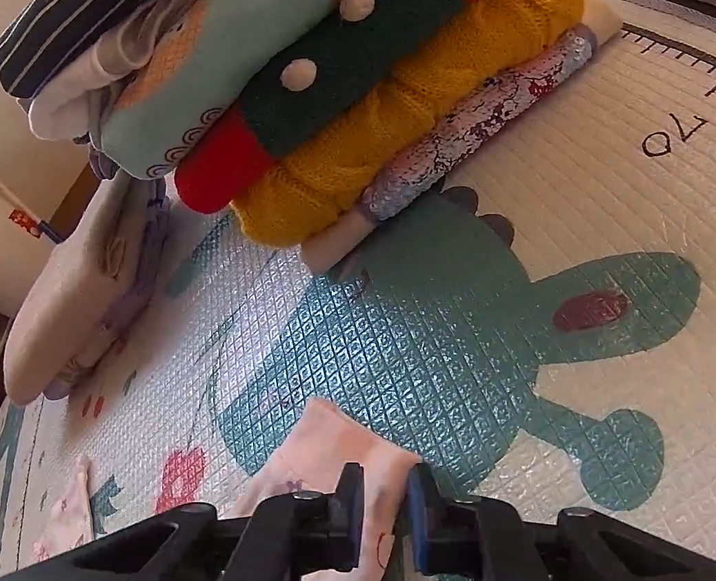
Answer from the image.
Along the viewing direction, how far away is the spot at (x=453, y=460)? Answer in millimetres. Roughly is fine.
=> I'd say 161 mm.
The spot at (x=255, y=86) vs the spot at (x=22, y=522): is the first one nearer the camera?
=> yes
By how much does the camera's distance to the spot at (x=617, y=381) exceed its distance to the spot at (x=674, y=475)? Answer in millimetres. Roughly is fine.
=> Just about 27 mm.
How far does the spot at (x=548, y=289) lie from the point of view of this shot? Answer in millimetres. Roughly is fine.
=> Around 171 mm.
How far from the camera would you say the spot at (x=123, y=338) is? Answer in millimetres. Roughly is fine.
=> Estimated at 485 mm.
